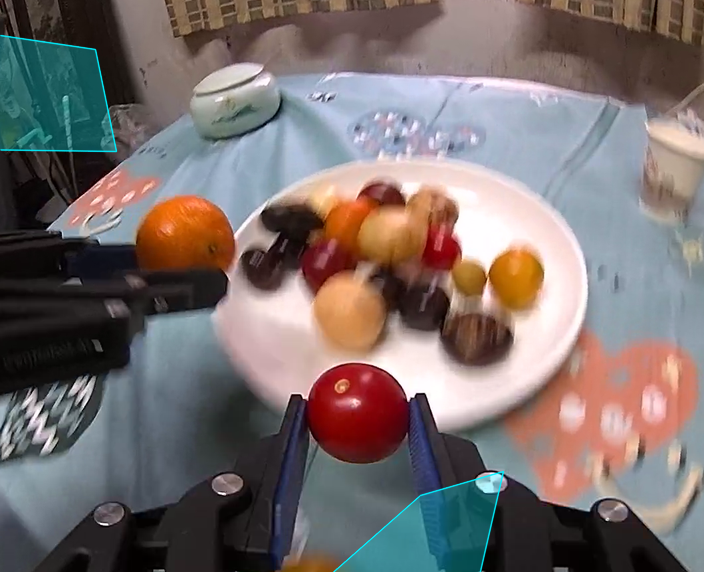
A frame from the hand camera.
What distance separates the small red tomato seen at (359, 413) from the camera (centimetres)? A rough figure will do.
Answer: 11 cm
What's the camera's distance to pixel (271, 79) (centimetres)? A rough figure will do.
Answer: 55 cm
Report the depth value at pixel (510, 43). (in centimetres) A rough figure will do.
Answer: 86 cm
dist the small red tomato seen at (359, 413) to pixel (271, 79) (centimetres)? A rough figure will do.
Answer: 57 cm
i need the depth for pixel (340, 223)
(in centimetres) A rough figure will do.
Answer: 29 cm
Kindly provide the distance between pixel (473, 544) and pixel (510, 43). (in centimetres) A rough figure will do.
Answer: 112 cm
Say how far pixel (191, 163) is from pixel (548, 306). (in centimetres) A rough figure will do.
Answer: 46 cm
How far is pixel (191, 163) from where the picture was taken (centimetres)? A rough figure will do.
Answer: 50 cm
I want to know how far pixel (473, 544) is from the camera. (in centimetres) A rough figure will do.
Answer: 6 cm
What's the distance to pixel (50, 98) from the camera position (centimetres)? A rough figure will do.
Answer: 133 cm
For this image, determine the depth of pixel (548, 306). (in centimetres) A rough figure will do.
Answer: 24 cm
